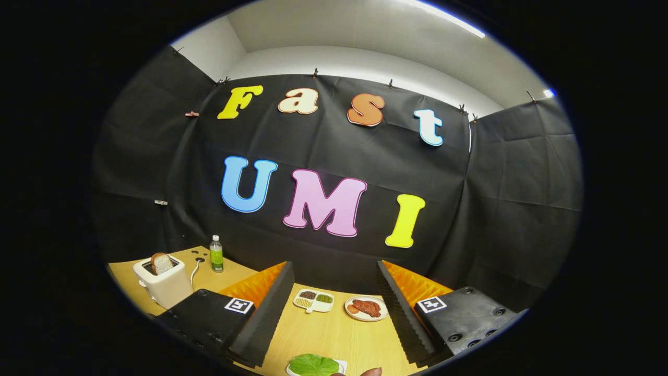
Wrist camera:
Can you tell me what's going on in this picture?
A fisheye view shows a gripper's two jaws over a wooden table with a toaster, a bottle and plates of food, in front of black cloth with colourful letters on it.
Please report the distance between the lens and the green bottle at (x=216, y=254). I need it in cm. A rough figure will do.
I'd estimate 57 cm.
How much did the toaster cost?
The photo can't tell me what the toaster cost.
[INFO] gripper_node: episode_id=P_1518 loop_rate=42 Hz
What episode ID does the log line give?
P_1518
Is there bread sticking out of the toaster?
Yes, bread is poking out of the top.
